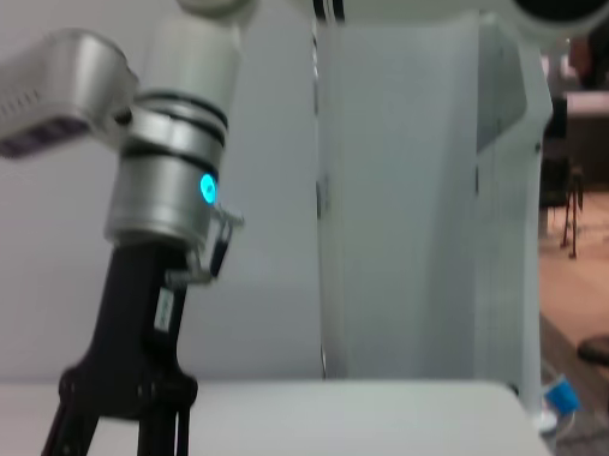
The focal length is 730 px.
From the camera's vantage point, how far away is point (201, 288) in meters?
0.788

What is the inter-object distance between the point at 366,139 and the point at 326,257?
13.2cm

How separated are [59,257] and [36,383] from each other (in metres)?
0.145

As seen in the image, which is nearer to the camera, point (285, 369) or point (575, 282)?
point (285, 369)

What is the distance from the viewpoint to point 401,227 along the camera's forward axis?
2.592ft

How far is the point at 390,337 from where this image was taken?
807 millimetres

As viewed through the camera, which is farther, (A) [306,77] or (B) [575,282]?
(B) [575,282]

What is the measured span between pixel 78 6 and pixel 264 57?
192 mm

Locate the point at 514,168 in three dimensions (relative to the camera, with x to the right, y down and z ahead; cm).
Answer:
(46.4, -13.1, 162.9)

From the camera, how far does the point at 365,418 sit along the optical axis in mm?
671

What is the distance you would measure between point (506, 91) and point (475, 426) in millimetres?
1071

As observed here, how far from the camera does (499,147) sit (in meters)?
1.610

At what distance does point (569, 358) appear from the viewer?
292.3cm

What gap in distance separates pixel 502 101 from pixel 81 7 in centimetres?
104.7

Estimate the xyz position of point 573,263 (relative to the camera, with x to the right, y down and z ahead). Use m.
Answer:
(1.701, 0.226, 4.671)

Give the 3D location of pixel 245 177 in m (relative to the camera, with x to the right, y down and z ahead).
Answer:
(-0.062, -0.054, 0.769)

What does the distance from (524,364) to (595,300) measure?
225.7 centimetres

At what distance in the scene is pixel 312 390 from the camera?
744 millimetres

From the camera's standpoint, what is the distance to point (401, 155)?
779 millimetres

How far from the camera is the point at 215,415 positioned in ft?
2.257
